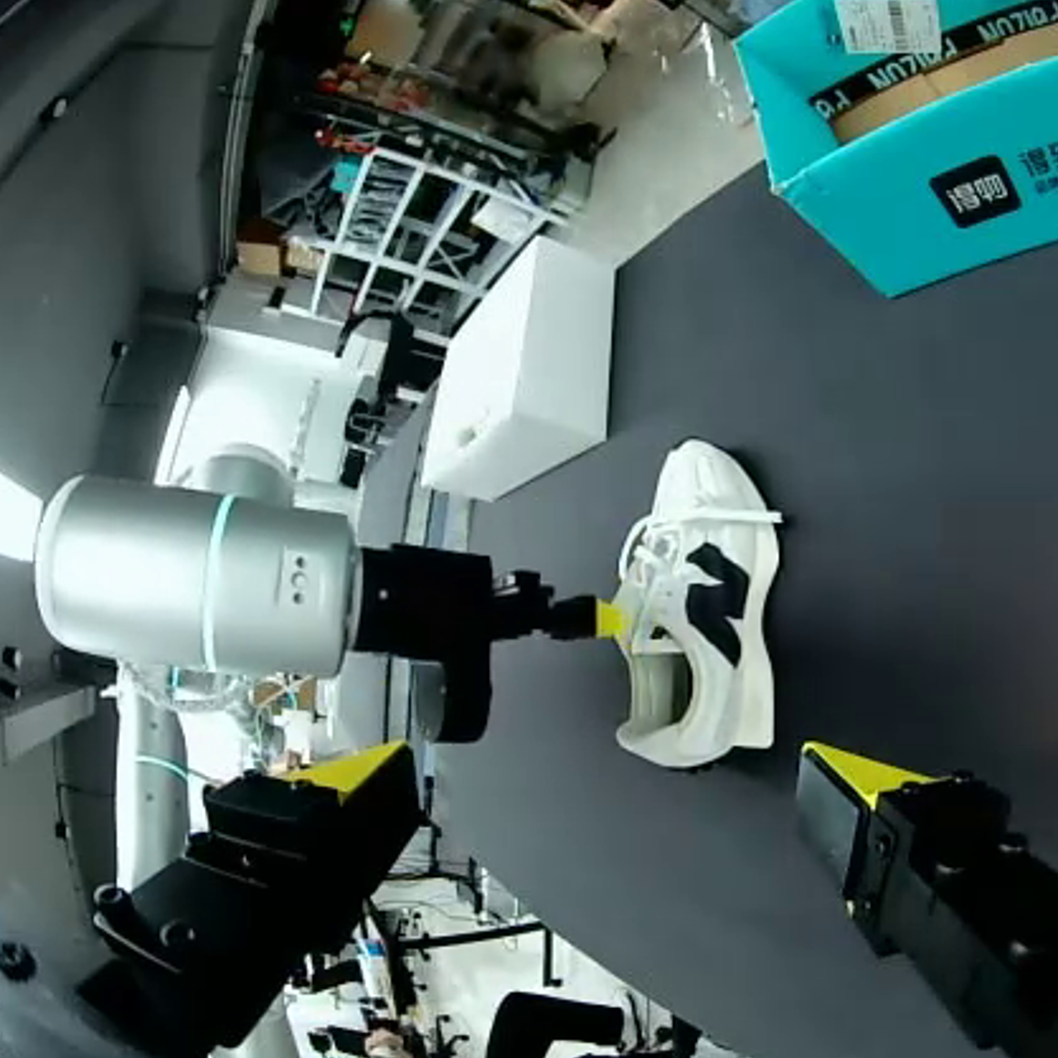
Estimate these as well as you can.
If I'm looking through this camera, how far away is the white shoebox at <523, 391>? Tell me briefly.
Roughly 62.0 cm.

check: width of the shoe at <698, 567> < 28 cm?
yes

